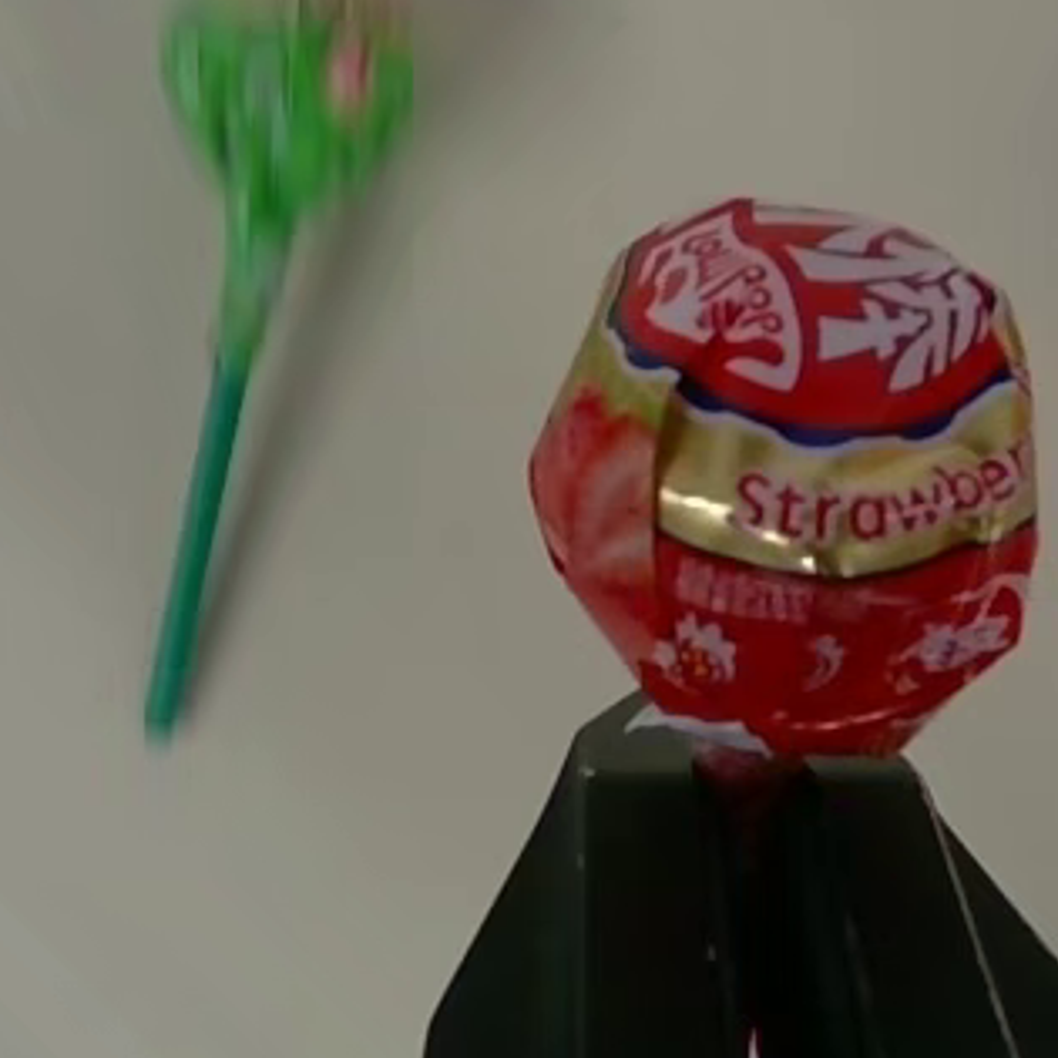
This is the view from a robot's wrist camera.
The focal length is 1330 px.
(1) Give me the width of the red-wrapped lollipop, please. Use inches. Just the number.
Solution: 1.1
